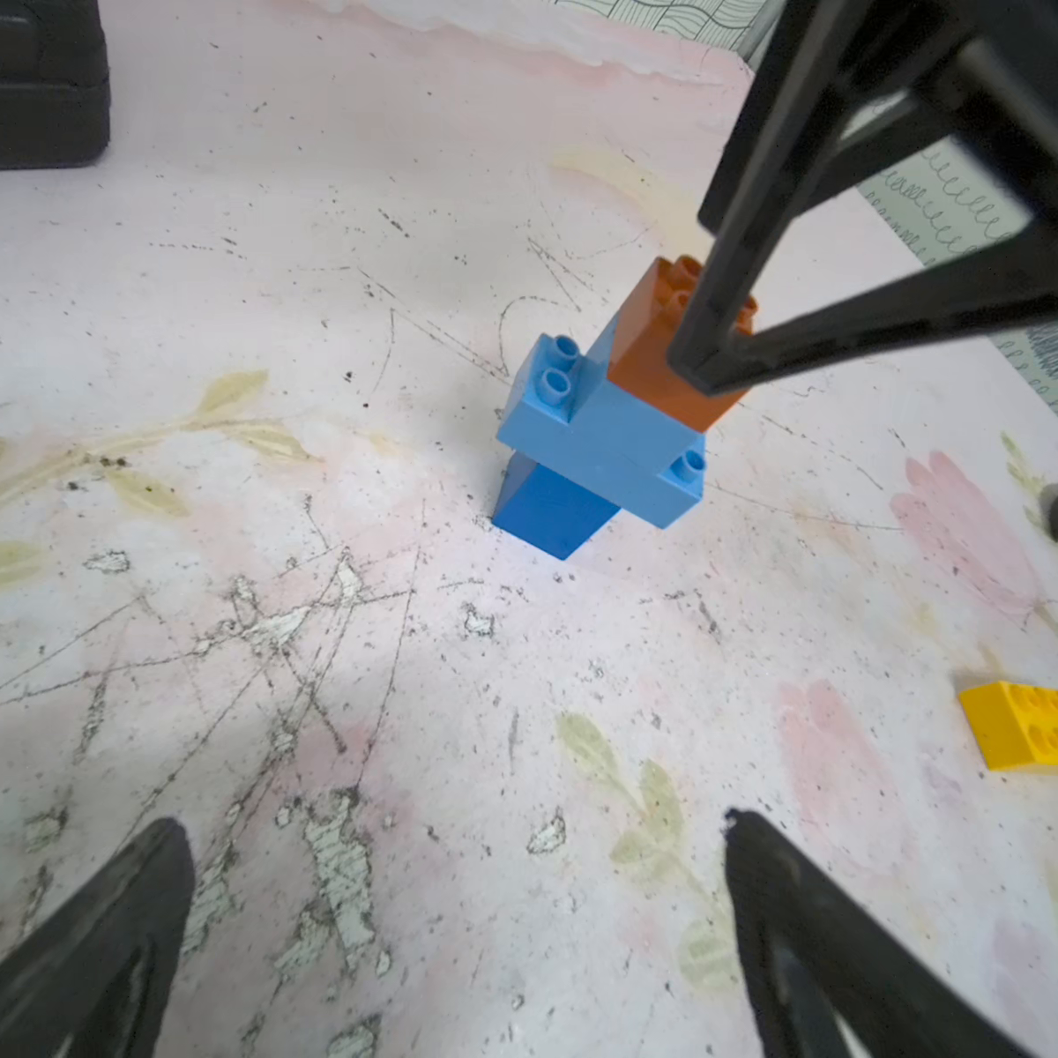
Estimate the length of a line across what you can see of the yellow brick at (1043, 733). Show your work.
Physical span: about 3.4 cm
Opposite edges: (1043, 688), (1043, 768)
Span in the image = 768 - 688 = 80 px
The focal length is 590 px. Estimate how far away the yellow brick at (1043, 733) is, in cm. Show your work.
Distance from the camera = focal length * physical span / span in the image = 590 * 3.4 / 80 = 25.1 cm
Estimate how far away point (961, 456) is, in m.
0.39
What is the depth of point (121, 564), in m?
0.17
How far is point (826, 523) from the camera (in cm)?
29.7
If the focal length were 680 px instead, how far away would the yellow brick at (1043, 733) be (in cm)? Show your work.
Distance from the camera = focal length * physical span / span in the image = 680 * 3.4 / 80 = 28.9 cm
